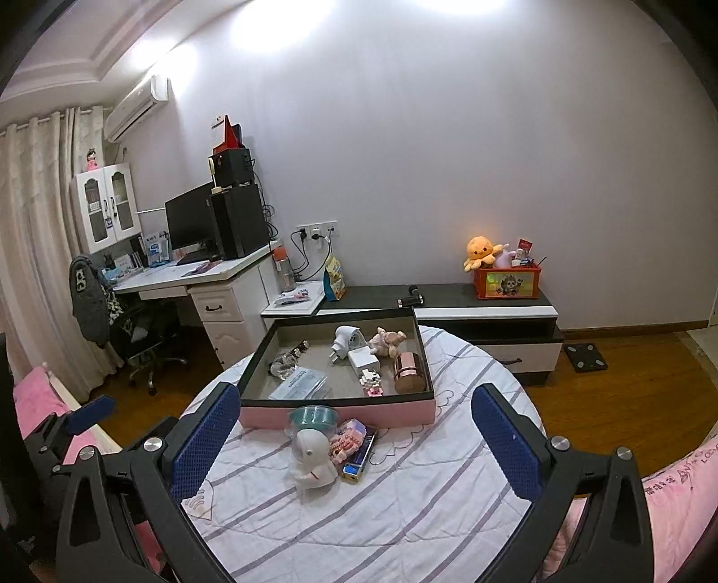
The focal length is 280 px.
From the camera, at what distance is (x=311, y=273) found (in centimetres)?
165.2

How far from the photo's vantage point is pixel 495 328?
1.140 meters

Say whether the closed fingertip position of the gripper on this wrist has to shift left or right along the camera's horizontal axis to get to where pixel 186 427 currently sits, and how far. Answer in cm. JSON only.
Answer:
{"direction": "left", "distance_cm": 5.6}

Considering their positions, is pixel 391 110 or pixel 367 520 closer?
pixel 367 520

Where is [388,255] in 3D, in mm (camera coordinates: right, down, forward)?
(191, -284, 1502)

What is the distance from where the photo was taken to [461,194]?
1.255m

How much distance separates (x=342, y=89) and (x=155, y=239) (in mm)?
1858

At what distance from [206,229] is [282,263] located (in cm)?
57.2

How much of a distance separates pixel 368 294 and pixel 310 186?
684 mm

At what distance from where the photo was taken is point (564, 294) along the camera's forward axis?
4.291 ft

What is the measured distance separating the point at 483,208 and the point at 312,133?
0.993m

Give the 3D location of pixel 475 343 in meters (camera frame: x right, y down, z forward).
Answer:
(0.553, 0.166, 1.172)

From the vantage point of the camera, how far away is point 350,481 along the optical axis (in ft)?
0.911

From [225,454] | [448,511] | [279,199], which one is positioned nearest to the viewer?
[448,511]

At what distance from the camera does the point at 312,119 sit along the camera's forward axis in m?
1.239

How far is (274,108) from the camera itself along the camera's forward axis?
48.92 inches

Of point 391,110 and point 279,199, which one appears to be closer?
point 391,110

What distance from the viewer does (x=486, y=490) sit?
0.743ft

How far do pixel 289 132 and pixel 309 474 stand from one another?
1590mm

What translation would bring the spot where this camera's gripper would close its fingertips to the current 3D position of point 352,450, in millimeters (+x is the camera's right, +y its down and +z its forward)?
(-2, 128, 161)

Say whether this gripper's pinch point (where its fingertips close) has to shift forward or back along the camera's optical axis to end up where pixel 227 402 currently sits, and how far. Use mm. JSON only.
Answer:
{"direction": "back", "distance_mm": 33}

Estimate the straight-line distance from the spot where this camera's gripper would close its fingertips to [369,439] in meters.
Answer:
0.233

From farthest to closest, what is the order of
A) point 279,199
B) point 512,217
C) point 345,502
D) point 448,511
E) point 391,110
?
point 279,199, point 512,217, point 391,110, point 345,502, point 448,511

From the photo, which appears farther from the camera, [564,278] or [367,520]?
[564,278]

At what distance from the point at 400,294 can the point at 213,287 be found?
940 mm

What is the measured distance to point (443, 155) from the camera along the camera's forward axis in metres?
1.186

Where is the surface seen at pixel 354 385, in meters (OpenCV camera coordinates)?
(0.002, 0.124, 0.427)
